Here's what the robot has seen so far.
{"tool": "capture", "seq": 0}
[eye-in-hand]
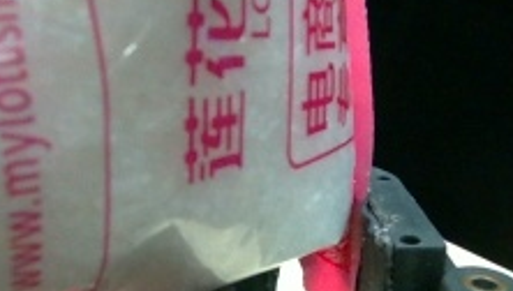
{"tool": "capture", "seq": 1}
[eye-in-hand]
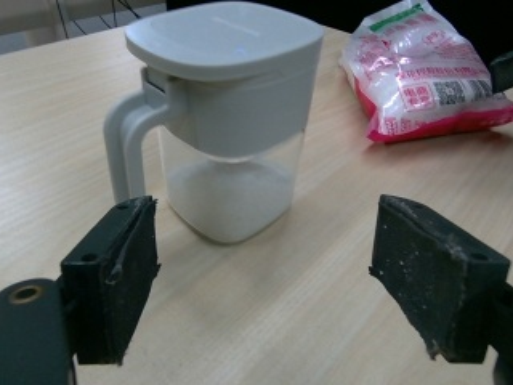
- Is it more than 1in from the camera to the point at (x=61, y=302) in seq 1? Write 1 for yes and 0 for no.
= 1
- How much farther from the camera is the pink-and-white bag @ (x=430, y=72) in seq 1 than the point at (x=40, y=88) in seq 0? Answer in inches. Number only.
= 9.8
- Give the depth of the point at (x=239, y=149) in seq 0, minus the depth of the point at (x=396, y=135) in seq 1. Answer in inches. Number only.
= -8.8
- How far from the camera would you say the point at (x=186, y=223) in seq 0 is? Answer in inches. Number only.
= 2.4
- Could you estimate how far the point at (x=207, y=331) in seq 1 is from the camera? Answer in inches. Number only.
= 6.7
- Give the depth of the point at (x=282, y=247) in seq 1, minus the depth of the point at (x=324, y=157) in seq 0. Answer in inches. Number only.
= 5.5
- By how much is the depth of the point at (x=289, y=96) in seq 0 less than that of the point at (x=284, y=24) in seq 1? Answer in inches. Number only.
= 4.2
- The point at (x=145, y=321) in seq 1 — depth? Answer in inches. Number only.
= 6.7
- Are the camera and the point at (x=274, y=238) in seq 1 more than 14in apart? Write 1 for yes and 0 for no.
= 0
